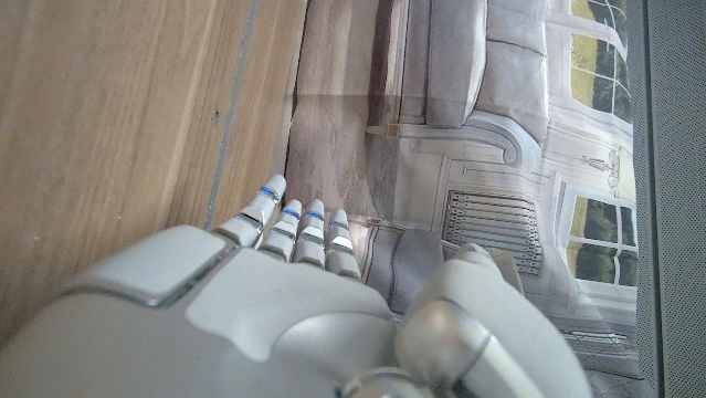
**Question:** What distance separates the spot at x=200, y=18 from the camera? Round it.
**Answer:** 19 cm

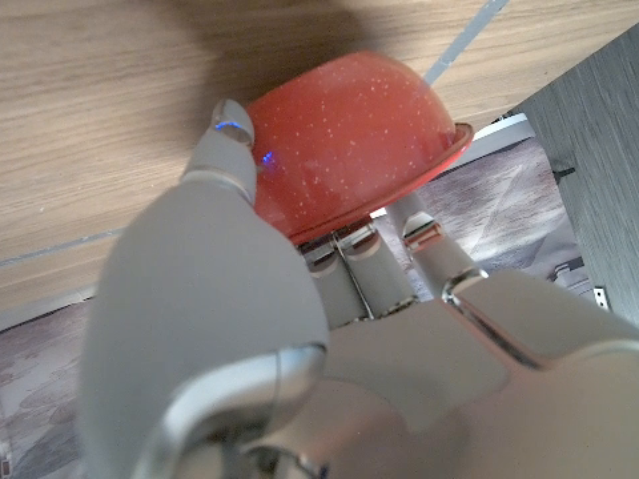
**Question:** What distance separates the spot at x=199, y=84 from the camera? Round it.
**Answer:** 16 cm

